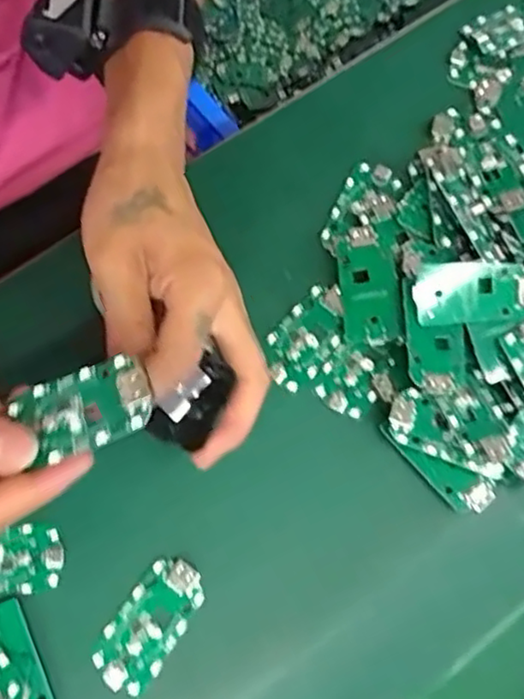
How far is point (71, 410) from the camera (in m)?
0.254
